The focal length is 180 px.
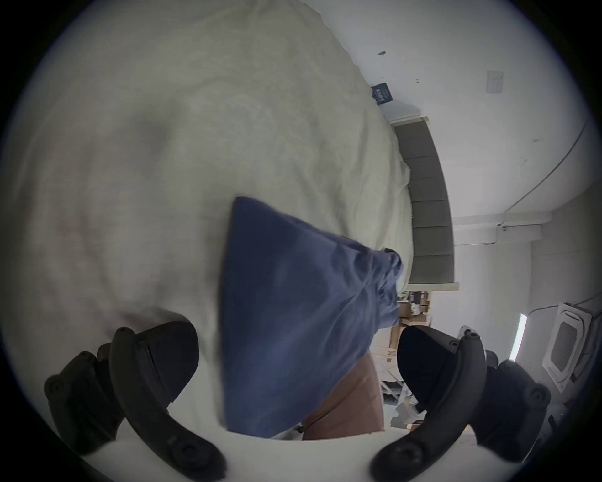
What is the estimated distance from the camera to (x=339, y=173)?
216 millimetres

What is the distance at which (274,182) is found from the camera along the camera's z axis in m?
0.125

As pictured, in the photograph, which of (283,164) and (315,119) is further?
(315,119)

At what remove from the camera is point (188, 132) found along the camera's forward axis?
72 millimetres

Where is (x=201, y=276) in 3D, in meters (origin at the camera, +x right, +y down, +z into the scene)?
(-0.051, 0.018, 0.081)

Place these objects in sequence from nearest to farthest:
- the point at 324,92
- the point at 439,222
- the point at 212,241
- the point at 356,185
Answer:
the point at 212,241 < the point at 324,92 < the point at 356,185 < the point at 439,222

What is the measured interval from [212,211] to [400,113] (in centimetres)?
150.6

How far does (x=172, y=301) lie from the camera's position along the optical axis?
0.222ft

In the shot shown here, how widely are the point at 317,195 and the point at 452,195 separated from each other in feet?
4.223

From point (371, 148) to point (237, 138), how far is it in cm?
39.4

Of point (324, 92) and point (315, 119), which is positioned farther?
point (324, 92)

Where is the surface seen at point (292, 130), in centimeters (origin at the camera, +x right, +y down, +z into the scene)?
(-0.8, -10.2, 14.3)

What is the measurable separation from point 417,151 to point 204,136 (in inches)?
50.60

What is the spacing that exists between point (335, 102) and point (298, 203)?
0.716 feet

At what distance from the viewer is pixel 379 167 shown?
43.8 centimetres

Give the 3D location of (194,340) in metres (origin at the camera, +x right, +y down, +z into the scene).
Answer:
(-0.048, 0.044, 0.063)

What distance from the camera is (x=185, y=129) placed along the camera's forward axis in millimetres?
70

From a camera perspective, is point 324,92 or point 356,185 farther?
point 356,185

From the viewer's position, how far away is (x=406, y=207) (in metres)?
0.831

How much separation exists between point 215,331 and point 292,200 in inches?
4.33

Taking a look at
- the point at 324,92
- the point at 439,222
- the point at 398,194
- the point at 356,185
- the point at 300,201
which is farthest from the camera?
the point at 439,222

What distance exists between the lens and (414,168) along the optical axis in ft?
3.015

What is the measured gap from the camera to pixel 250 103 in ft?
0.339
